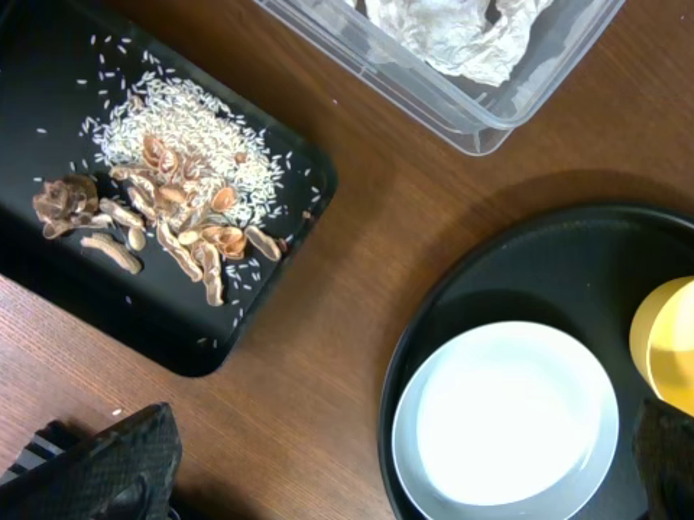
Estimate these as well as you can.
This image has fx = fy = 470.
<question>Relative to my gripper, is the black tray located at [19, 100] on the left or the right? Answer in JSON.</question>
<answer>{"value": "left"}</answer>
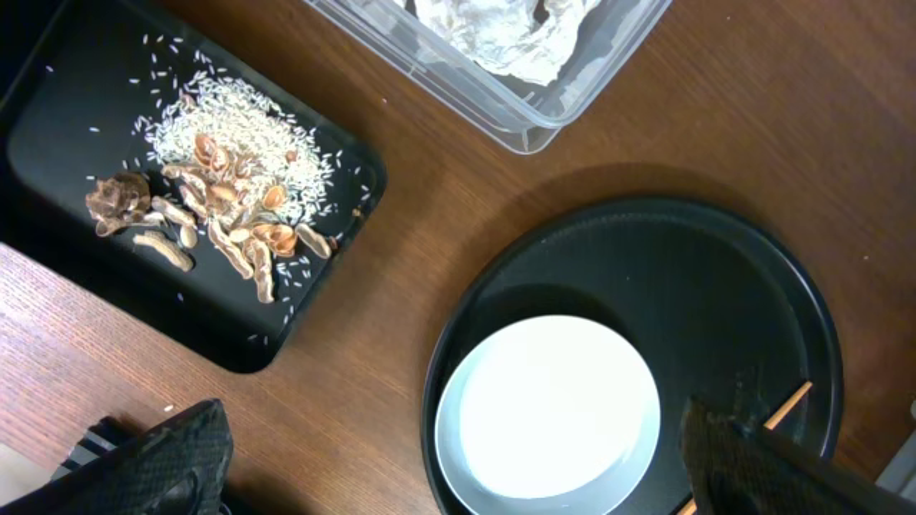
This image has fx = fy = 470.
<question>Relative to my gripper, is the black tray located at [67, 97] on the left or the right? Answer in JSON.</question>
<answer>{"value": "left"}</answer>
